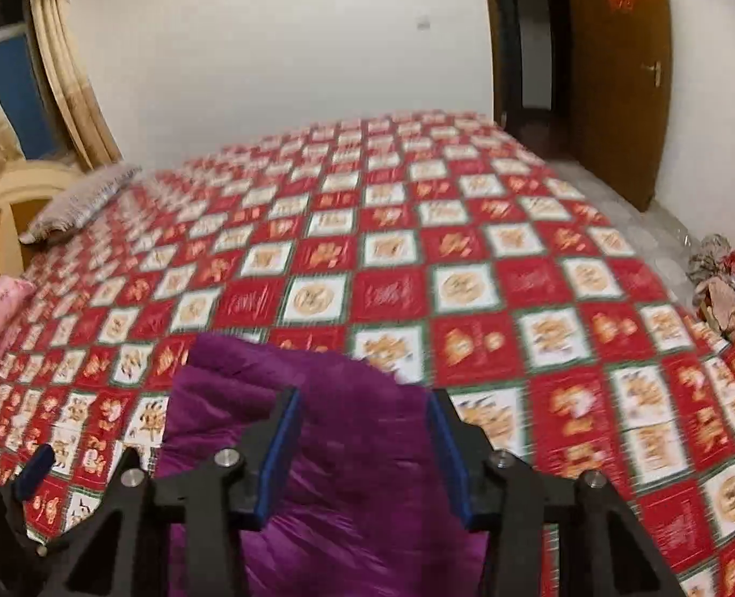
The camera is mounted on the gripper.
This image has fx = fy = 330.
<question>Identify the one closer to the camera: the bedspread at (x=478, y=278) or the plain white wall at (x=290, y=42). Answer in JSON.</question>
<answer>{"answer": "bedspread"}</answer>
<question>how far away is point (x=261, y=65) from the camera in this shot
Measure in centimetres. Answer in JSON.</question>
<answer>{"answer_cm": 151.7}</answer>
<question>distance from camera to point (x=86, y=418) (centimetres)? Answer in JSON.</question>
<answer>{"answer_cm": 31.6}</answer>
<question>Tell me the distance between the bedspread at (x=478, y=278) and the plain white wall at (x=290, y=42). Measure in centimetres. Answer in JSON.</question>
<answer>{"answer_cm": 189.5}</answer>
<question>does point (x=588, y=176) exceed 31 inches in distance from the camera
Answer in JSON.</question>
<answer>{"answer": true}</answer>
